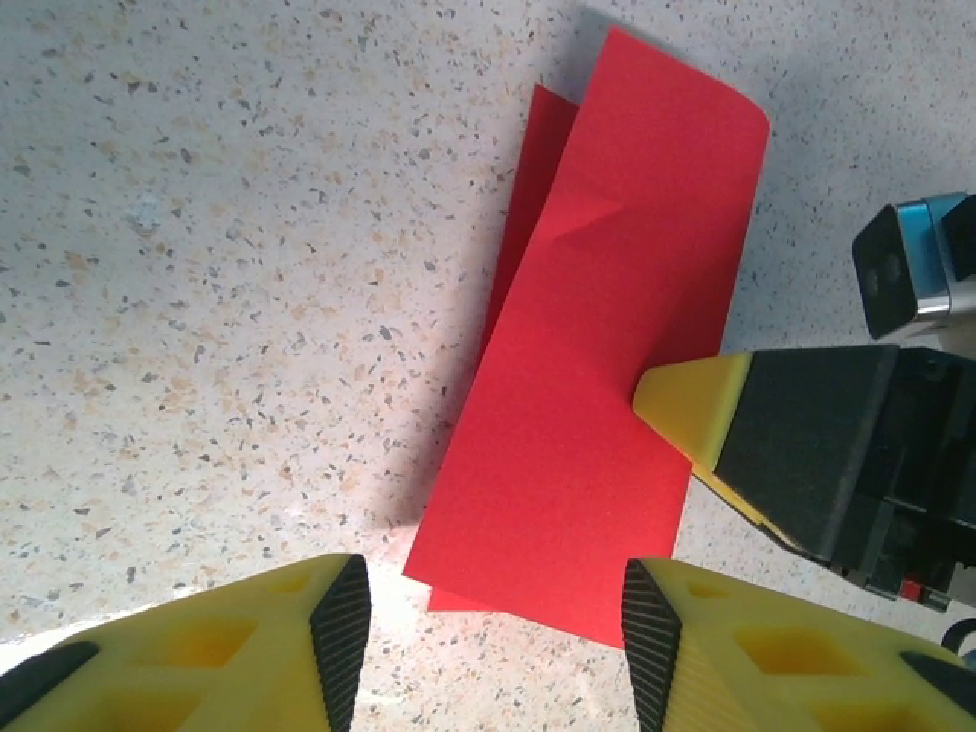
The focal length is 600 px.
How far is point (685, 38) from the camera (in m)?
0.24
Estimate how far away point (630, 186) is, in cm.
19.6
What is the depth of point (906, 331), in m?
0.20
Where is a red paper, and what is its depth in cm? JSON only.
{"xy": [557, 488], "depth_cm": 18.7}
